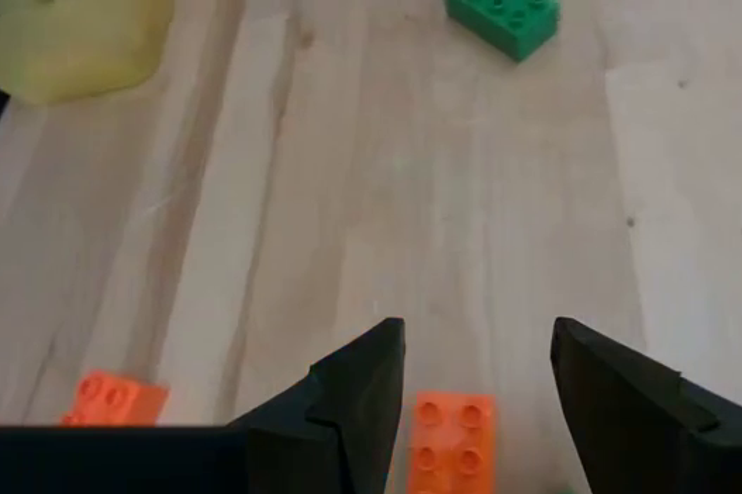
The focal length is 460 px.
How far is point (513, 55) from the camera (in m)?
0.256
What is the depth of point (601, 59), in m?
0.247
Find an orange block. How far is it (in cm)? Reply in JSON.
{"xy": [454, 435], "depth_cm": 17.2}
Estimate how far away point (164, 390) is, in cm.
22.2
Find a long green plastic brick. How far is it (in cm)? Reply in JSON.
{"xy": [516, 23], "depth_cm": 24.5}
